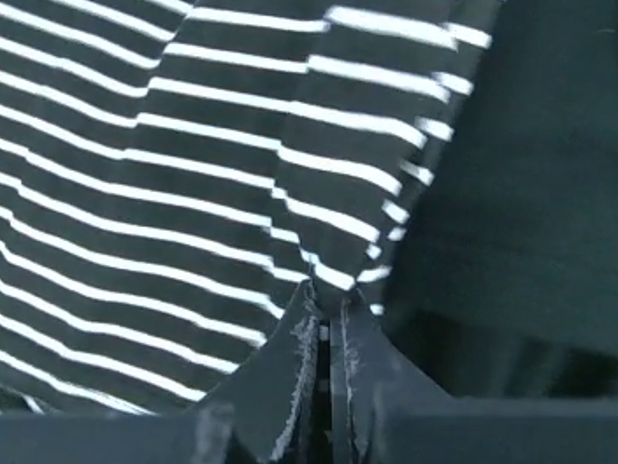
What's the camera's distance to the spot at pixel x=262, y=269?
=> I'd say 16.8 centimetres.
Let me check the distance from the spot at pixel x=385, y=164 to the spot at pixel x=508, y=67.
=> roughly 5.1 centimetres
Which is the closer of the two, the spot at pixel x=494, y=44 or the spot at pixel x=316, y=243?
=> The spot at pixel x=316, y=243 is closest.
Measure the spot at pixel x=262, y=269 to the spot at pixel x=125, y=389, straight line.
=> roughly 4.7 centimetres
